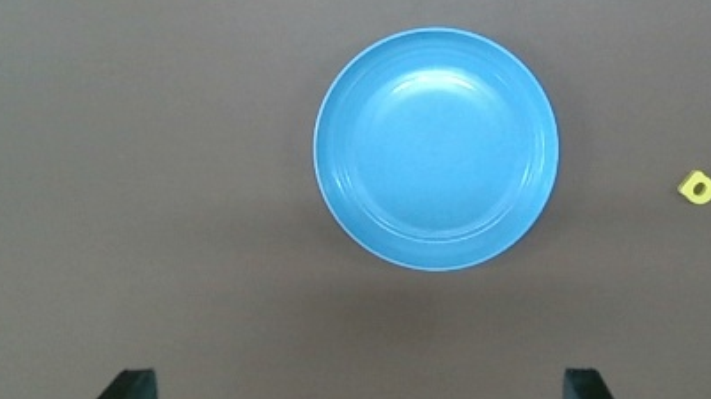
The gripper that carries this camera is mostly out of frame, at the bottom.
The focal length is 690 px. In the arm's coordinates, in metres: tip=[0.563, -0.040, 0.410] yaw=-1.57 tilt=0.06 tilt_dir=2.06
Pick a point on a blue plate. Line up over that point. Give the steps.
Blue plate: at (433, 133)
Spot straight below the gripper: (421, 141)
Gap right in the image ≈ 0.011 m
Gap up in the image ≈ 0.006 m
Image right, in the arm's axes = (cos(yaw), sin(yaw)) = (cos(-1.57), sin(-1.57)) = (0.001, -1.000)
Image up, in the arm's axes = (-sin(yaw), cos(yaw)) = (1.000, 0.001)
Move = gap right · image right + gap up · image up = 0.011 · (0.001, -1.000) + 0.006 · (1.000, 0.001) = (0.006, -0.011) m
Goal = tip + move = (0.563, -0.040) + (0.006, -0.011) = (0.569, -0.051) m
Length of the move = √(0.006² + (-0.011)²) = 0.013 m
Already lined up (within 0.02 m)? 0.013 < 0.02, so yes
